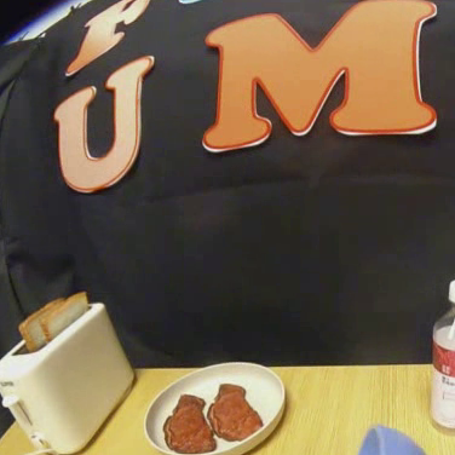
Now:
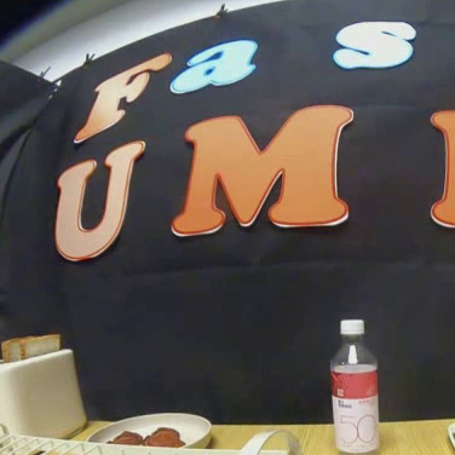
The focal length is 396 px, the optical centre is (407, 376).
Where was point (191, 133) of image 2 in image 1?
[214, 38]
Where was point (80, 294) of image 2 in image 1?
[101, 225]
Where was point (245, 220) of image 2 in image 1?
[298, 128]
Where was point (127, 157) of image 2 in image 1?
[133, 75]
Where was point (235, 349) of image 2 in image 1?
[298, 279]
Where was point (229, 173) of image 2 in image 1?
[272, 76]
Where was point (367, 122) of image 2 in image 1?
[454, 19]
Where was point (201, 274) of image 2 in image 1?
[248, 194]
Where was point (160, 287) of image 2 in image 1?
[198, 212]
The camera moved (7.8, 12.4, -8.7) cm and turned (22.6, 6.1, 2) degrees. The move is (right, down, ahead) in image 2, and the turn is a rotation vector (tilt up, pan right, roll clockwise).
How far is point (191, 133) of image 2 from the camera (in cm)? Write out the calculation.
Match in image 1: (214, 38)
Lens distortion: too large to triangulate
Depth: about 57.7 cm
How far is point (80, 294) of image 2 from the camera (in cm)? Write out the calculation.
Match in image 1: (101, 225)
Lens distortion: too large to triangulate
Depth: about 62.7 cm
